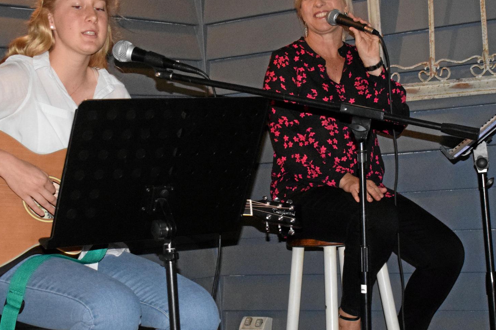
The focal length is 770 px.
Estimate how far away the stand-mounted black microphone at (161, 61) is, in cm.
165.2
